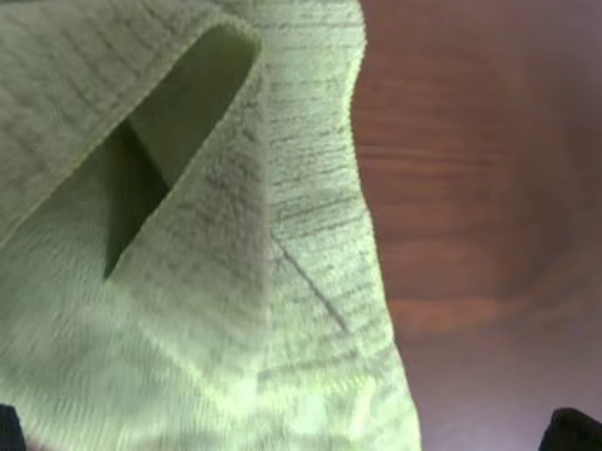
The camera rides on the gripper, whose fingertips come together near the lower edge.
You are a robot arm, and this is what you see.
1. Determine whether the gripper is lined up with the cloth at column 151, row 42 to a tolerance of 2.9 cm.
no
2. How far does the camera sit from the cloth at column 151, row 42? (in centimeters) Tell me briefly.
Roughly 14.6 cm from the viewpoint.
